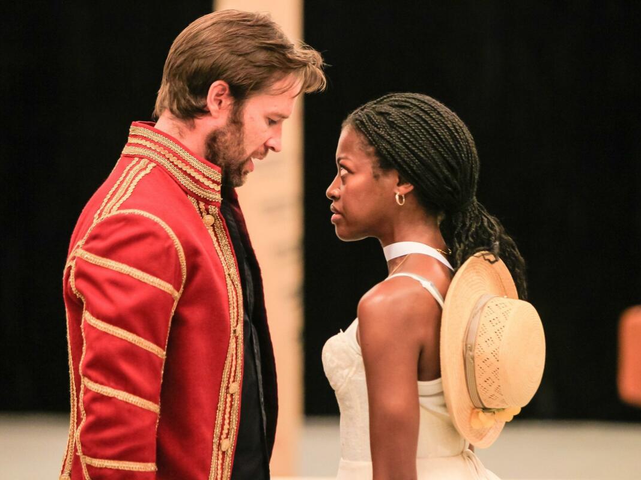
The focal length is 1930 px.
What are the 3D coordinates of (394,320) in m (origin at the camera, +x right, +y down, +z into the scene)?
(0.15, 0.17, 4.01)

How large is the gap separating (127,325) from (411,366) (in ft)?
2.40

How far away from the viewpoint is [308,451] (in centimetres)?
1108

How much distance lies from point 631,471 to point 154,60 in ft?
14.0

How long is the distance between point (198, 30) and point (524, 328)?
0.97 metres

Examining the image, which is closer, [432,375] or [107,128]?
[432,375]

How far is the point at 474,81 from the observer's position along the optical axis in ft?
39.7

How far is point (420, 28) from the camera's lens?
1212 centimetres

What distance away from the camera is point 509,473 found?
9737 millimetres

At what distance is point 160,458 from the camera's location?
3.91 meters

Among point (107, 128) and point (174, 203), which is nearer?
point (174, 203)

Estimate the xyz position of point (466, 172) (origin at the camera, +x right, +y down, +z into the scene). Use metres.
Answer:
(0.33, -0.15, 4.41)

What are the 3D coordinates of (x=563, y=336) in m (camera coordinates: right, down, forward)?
(1.55, 0.62, 12.31)

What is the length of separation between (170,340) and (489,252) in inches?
36.4

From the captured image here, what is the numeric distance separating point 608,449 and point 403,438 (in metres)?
7.44

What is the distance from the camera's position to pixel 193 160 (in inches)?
161

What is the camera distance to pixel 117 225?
3660mm

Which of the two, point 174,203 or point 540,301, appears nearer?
point 174,203

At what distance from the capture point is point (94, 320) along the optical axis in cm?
352

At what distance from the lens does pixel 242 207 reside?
28.9ft

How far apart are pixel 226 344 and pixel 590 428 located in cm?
865
